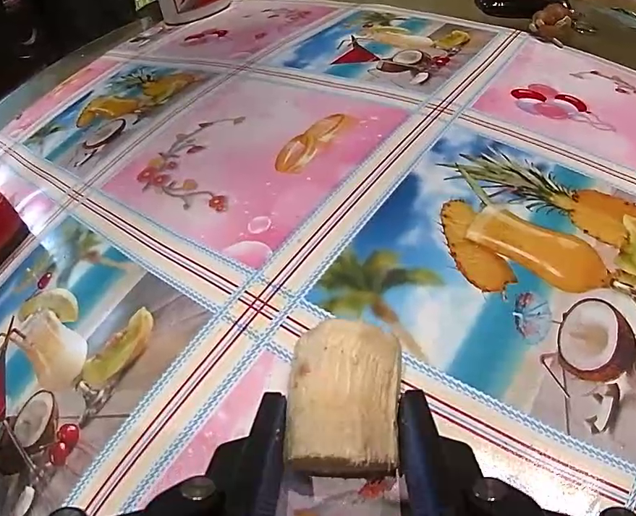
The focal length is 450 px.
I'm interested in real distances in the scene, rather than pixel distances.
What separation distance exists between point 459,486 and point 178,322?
0.383 feet

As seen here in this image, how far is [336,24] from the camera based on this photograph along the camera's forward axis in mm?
329

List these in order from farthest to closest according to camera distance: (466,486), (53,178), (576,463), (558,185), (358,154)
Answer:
(53,178), (358,154), (558,185), (576,463), (466,486)

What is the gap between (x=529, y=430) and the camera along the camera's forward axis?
0.370 ft

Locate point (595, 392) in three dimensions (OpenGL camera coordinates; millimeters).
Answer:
(87, -41, -115)

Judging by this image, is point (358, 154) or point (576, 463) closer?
point (576, 463)

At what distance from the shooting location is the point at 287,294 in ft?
0.521

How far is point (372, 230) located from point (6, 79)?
624 millimetres

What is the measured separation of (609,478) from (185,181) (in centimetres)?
21.6

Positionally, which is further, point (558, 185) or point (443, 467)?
point (558, 185)

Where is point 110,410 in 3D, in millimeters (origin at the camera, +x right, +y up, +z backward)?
(-74, -52, -138)

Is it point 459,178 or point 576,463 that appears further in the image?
point 459,178

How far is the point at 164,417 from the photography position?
0.440 feet

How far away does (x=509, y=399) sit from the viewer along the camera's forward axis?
0.120 meters

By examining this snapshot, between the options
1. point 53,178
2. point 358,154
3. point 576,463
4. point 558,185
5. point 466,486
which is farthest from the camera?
point 53,178

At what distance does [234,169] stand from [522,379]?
16.0 cm

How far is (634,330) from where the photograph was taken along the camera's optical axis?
0.125 meters

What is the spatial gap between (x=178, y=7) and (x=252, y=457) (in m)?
0.452

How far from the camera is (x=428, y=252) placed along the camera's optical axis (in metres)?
0.161

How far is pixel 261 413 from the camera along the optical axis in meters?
0.104

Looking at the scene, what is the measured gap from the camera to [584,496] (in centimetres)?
9.6

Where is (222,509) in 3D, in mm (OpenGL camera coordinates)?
(-18, -45, -70)
